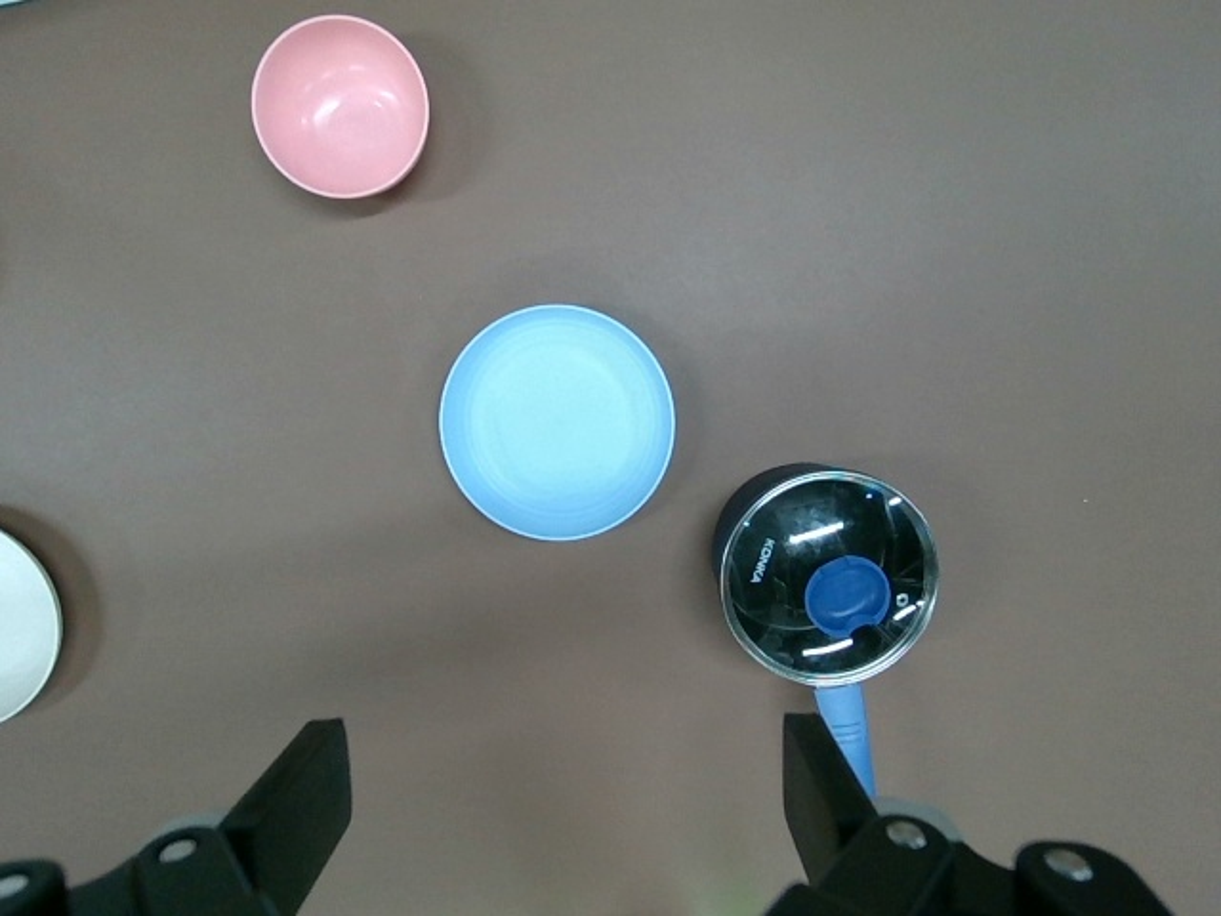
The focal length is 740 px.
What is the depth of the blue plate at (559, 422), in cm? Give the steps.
Real size ≈ 20.0 cm
Opposite edges: (439, 423), (676, 423)
Size in the image = 676 − 439 = 237 px
Depth = focal length × real size ÷ size in the image = 740 × 20.0 ÷ 237 = 62.4 cm
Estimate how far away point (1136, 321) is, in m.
0.633
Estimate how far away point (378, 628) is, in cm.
66.7
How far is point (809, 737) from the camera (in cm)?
13.4
